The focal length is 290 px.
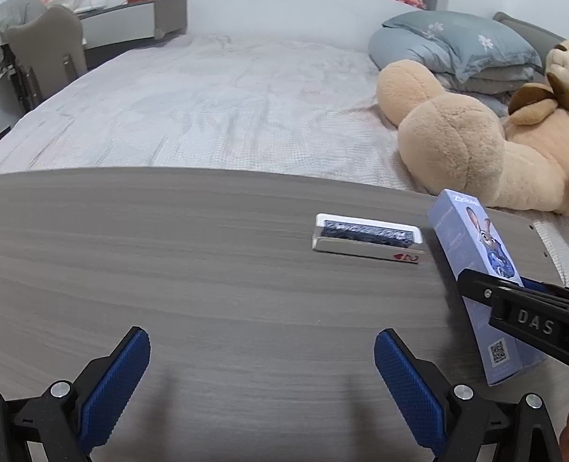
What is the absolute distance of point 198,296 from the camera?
0.567 ft

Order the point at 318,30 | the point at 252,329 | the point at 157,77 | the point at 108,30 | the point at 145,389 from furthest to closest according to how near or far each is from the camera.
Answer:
the point at 318,30, the point at 108,30, the point at 157,77, the point at 252,329, the point at 145,389

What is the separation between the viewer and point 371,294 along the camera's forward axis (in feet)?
0.622

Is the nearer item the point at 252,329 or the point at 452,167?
the point at 252,329

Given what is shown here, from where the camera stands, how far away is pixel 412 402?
0.244ft

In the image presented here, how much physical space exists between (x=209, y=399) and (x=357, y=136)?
552 millimetres

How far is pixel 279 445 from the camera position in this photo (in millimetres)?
117

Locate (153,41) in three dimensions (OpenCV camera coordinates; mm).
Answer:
(-632, -976, 1110)

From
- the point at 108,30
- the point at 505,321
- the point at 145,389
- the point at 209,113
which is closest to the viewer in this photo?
the point at 505,321

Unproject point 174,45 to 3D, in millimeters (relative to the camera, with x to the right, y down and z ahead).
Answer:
(-500, -902, 1092)

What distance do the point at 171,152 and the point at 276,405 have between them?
0.429 metres

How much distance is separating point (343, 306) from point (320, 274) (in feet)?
0.093

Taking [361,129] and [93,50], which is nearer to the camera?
[361,129]

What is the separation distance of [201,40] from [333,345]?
4.992 ft

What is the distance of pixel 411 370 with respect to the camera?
0.080 metres

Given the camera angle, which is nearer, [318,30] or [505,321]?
[505,321]

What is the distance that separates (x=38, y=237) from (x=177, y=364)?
178mm

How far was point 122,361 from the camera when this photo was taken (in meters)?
0.080

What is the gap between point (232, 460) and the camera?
0.355ft

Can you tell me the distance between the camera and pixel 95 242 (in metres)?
0.191

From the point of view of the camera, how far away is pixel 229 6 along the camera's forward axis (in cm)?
122.9

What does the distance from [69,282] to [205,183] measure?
0.143m

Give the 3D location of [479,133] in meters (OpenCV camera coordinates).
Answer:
(0.275, -0.140, 0.319)
